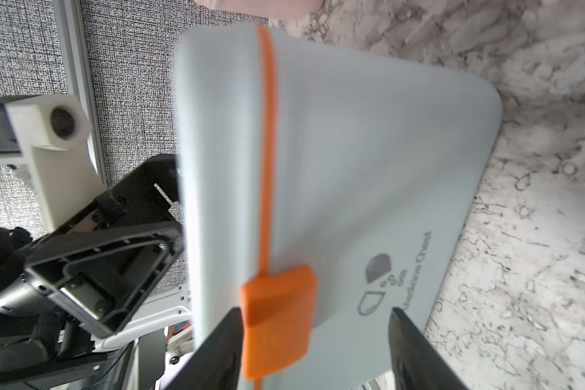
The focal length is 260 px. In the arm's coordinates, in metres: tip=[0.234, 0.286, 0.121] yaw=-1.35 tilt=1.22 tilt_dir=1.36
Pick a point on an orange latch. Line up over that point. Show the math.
Orange latch: pixel (276, 314)
Going straight down, the gripper lands at: (508, 277)
Error right in the picture ≈ -0.005 m
Error up in the picture ≈ 0.004 m
Picture right, in the arm's axes = (cos(yaw), sin(yaw)) = (cos(-1.35), sin(-1.35)) = (0.219, -0.976)
Picture up, in the arm's axes = (-sin(yaw), cos(yaw)) = (0.976, 0.219)
Move = error right * picture right + error up * picture up = -0.005 * (0.219, -0.976) + 0.004 * (0.976, 0.219) = (0.003, 0.006) m
New position = tip + move = (0.234, 0.286) + (0.003, 0.006) = (0.237, 0.292) m
Distance to move = sqrt(0.003^2 + 0.006^2) = 0.007 m
Lined up before the move (within 0.02 m)? 0.007 < 0.02, so yes
